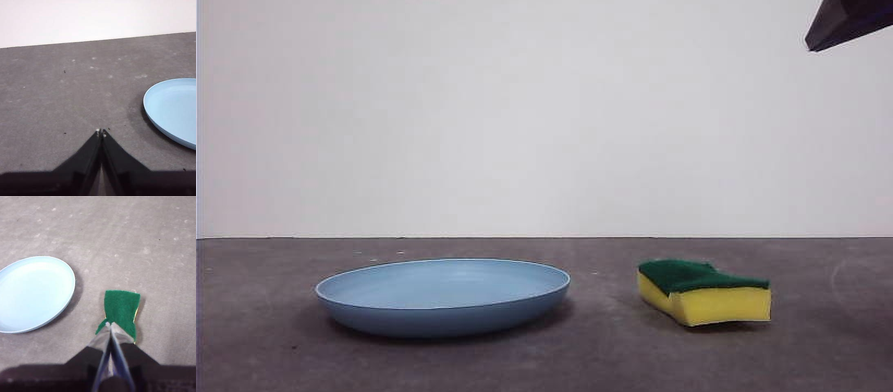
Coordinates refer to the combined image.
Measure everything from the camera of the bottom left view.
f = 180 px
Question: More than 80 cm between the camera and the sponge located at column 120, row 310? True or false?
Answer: false

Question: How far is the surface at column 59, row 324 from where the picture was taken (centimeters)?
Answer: approx. 36.3 cm

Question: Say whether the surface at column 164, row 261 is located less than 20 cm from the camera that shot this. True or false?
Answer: false

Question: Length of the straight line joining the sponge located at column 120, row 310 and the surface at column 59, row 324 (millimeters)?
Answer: approx. 124 mm

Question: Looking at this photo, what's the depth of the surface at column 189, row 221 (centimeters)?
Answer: approx. 49.4 cm

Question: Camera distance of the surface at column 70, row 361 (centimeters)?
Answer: approx. 8.4 cm

